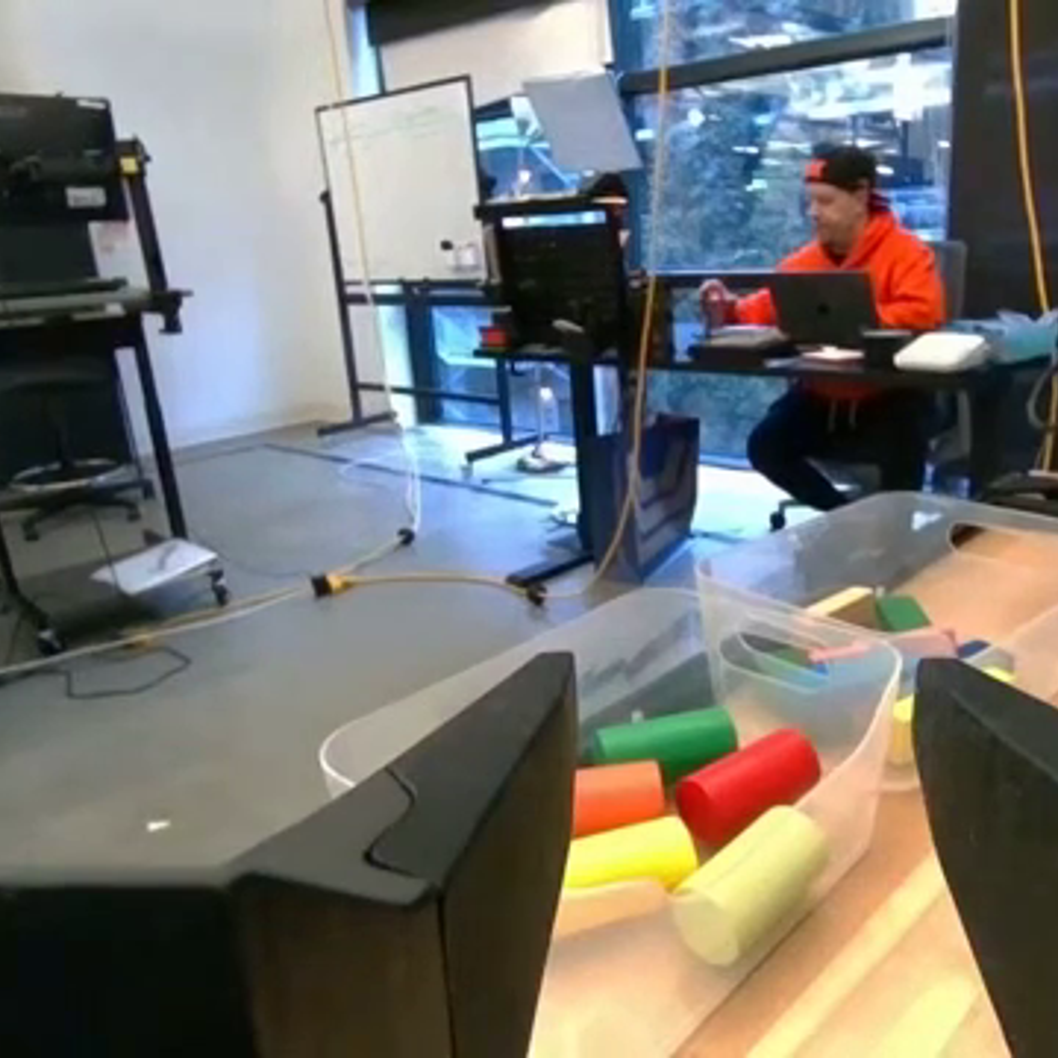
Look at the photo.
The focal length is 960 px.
i need the depth for the yellow block at pixel (742, 894)
Answer in cm. Just the number.
=> 32.2
Looking at the picture, what's the actual width of the yellow block at pixel (742, 894) in cm? Just the number.
=> 3.1
